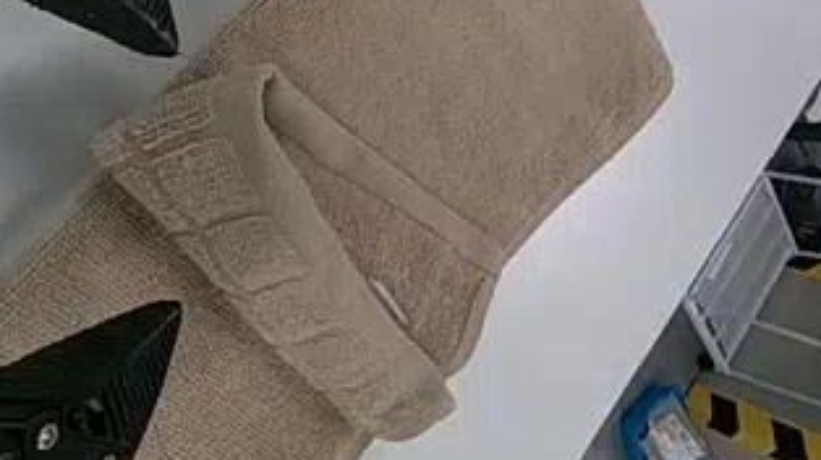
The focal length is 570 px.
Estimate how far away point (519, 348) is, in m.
0.310
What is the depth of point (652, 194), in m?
0.358
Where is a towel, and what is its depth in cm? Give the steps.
Position in the image: (461, 32)
Endpoints: (188, 65), (485, 313)
Apparent span = √((485 − 188)² + (313 − 65)²) = 387 px
Physical span ≈ 16.3 cm
Distance = focal length × physical span / apparent span = 570 × 16.3 / 387 = 24.0 cm
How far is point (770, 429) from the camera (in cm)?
168.6
